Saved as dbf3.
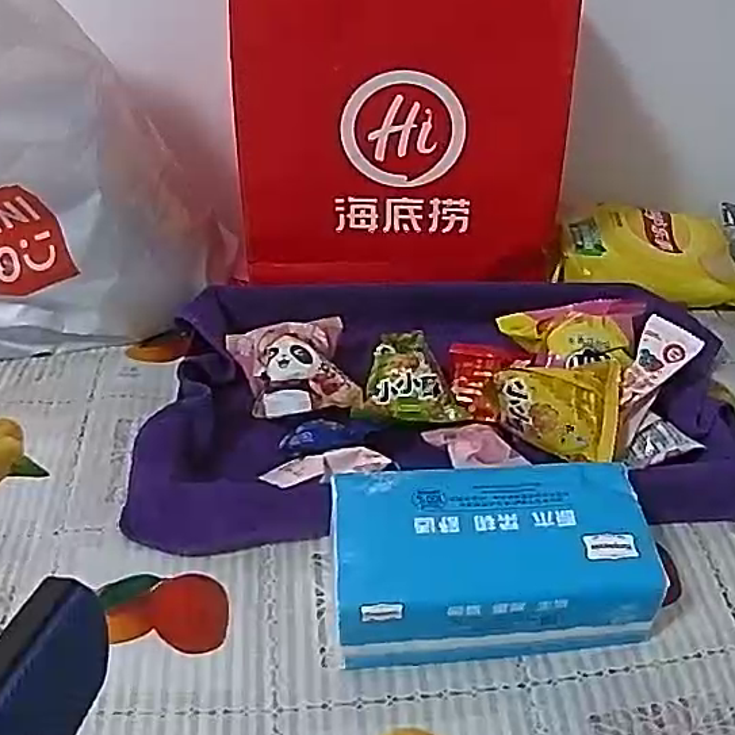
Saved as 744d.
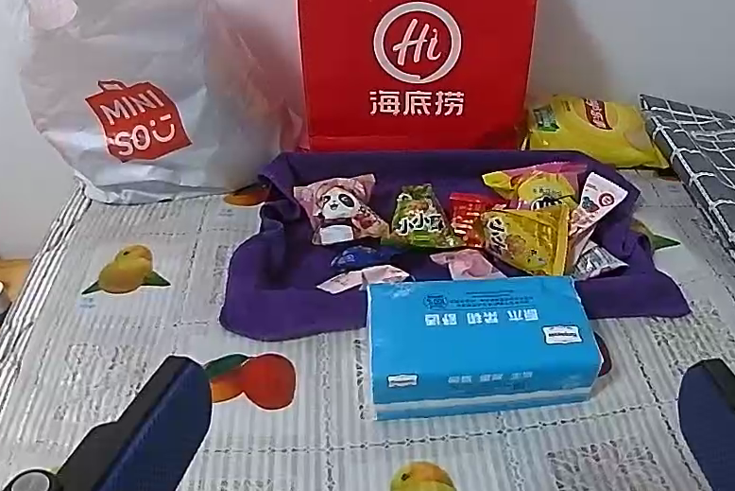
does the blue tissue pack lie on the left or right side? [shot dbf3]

right

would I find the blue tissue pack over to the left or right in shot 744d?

right

